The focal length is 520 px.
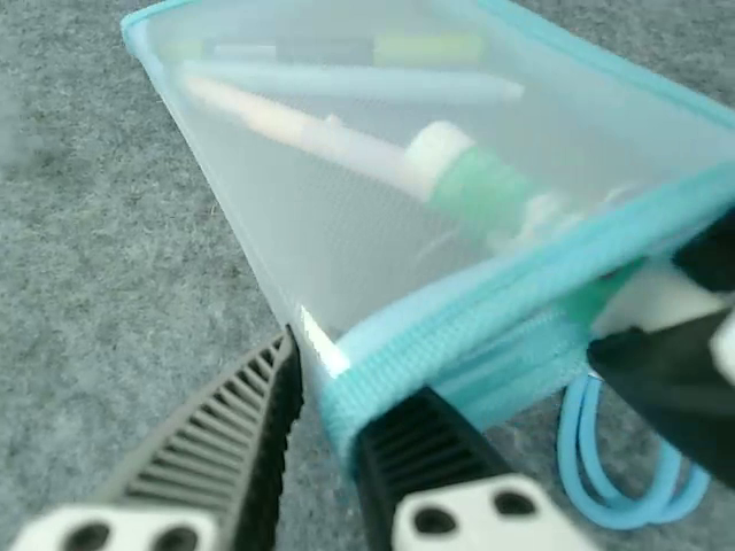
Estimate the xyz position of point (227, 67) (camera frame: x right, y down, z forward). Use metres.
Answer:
(-0.060, -0.093, 0.226)

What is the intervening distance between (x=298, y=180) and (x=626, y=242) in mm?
125

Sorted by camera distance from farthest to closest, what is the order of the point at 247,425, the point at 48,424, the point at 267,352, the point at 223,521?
the point at 48,424
the point at 267,352
the point at 247,425
the point at 223,521

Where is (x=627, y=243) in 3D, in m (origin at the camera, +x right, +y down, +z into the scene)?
(0.050, -0.007, 0.099)

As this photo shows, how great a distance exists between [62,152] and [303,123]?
94 mm

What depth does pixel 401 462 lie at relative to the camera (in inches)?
3.41

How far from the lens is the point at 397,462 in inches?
3.41

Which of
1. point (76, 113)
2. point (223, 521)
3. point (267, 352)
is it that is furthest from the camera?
point (76, 113)

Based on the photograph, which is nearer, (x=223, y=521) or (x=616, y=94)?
(x=223, y=521)

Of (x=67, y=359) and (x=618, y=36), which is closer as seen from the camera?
(x=67, y=359)

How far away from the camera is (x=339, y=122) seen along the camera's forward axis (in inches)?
8.35

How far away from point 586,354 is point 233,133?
154 mm

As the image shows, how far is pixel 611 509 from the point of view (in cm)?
16.4

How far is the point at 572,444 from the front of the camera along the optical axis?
6.68 inches

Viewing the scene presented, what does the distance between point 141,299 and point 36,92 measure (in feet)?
0.340

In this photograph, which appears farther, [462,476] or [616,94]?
[616,94]

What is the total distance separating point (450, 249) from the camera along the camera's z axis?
18.7 cm

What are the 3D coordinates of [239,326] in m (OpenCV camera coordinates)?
(-0.044, 0.016, 0.181)

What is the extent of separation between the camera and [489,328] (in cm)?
10.0

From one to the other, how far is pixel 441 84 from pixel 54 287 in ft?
0.561

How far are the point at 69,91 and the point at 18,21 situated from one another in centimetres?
4.8

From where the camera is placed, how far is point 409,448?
90 millimetres

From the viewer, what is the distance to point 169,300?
18.3 cm
